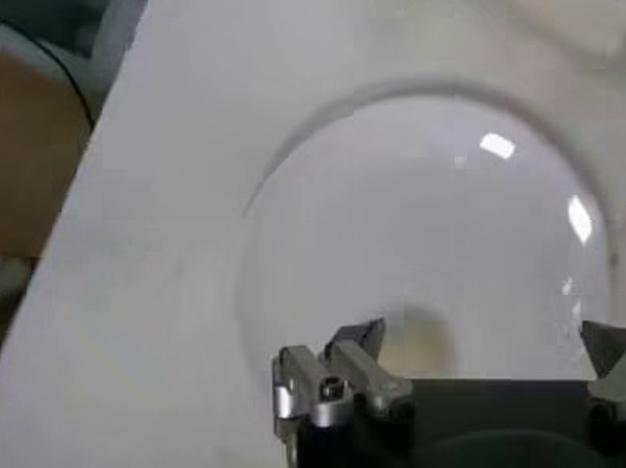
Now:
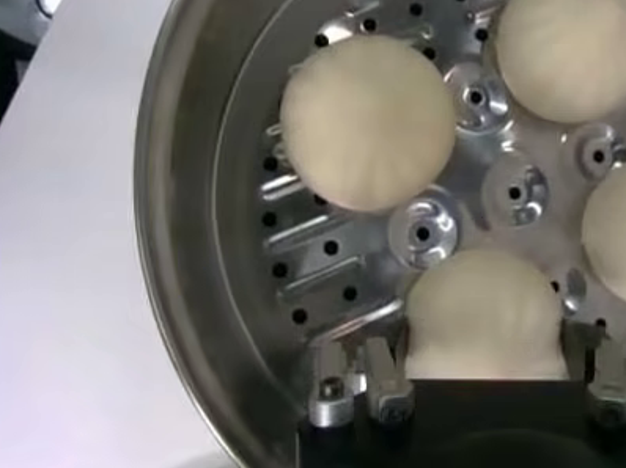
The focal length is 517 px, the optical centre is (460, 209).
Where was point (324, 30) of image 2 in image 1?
out of view
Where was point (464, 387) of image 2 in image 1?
on the gripper
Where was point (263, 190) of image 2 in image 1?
out of view
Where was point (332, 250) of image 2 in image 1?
out of view
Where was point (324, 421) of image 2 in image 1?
on the gripper
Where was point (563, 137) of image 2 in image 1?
out of view
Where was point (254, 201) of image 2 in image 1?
out of view
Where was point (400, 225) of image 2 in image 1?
out of view
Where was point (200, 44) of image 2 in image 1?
out of view
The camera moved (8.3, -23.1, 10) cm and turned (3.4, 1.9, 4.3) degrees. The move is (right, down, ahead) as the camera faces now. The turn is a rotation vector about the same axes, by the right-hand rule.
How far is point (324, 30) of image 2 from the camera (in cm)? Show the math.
Same point in image 1: out of view, so can't triangulate
Estimated depth ≈ 24.2 cm
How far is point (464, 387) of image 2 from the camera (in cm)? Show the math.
Same point in image 1: it moves with the camera, so can't triangulate
Estimated depth ≈ 16.0 cm
